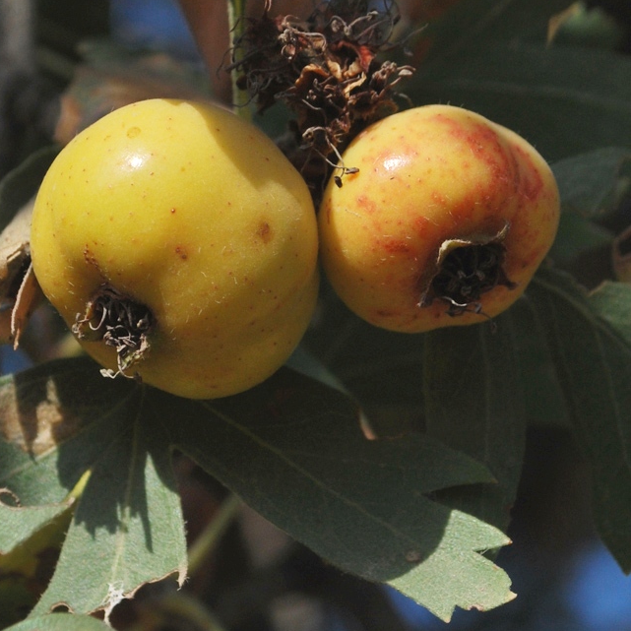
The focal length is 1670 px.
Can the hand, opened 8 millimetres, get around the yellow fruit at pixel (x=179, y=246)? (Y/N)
N
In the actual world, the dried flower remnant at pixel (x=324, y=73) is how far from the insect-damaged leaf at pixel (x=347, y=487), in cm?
3.0 centimetres
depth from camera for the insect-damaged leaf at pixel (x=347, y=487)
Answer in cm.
11.8 centimetres
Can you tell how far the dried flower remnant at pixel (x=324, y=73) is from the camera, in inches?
4.8 inches
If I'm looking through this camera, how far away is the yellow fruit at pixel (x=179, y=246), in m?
0.109 metres
